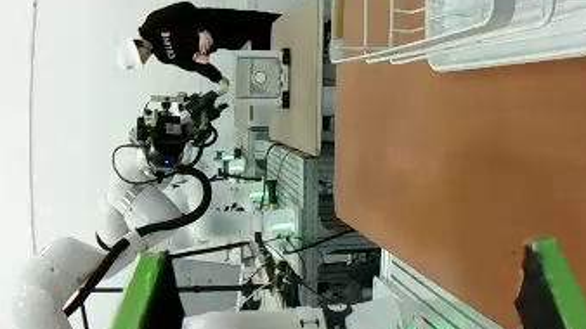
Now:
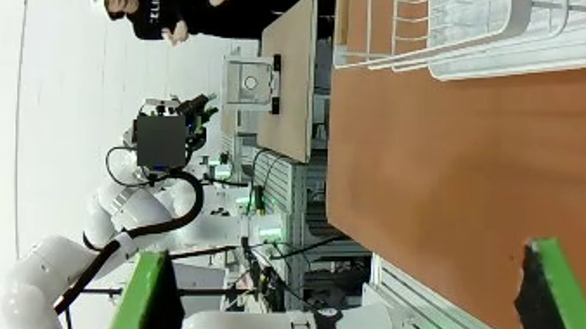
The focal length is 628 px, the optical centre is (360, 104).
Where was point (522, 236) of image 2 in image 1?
[523, 235]
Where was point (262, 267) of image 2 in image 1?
[276, 262]
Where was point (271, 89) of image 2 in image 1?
[281, 83]
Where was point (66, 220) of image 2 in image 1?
[82, 221]
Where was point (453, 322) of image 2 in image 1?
[462, 316]
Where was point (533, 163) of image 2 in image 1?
[532, 155]
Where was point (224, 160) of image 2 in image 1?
[238, 154]
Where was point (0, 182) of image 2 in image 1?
[15, 184]
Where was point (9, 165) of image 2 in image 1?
[23, 166]
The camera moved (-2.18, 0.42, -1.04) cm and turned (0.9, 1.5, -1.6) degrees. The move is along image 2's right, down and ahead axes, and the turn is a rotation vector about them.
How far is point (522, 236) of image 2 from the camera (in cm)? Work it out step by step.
Match in image 1: (523, 235)
Lens distortion: too large to triangulate
Estimated depth ≈ 62.7 cm
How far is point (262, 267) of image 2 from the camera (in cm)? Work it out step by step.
Match in image 1: (276, 262)
Lens distortion: small
With the camera's turn undone = (276, 262) rotated by (-0.9, -1.5, 1.6) degrees = (254, 271)
Shift in x = 254 - 262 = -8 px, too small to triangulate
Estimated depth ≈ 241.9 cm
